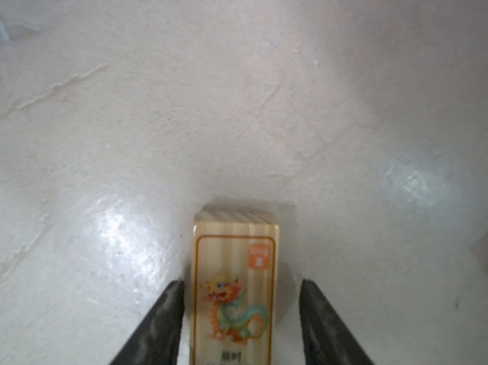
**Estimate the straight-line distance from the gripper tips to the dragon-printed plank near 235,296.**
0.012 meters

